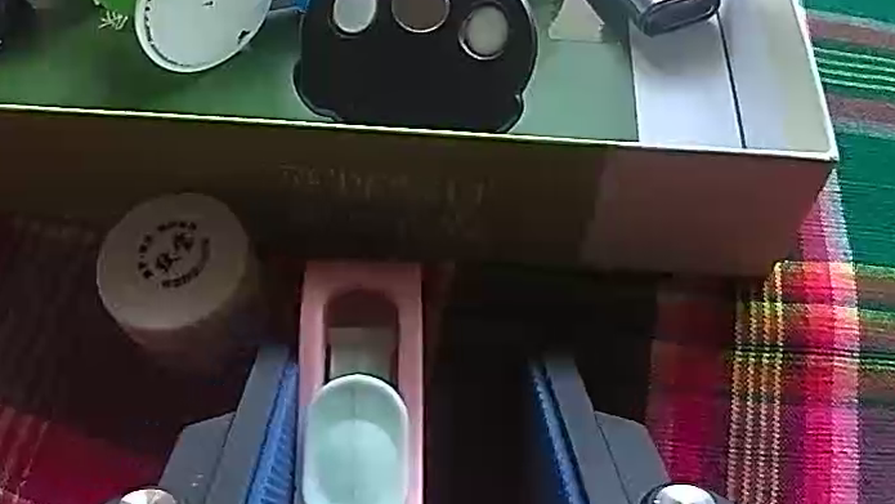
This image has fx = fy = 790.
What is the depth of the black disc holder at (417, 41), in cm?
15.7
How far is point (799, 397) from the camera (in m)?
0.121
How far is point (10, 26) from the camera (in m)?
0.190
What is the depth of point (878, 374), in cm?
12.1
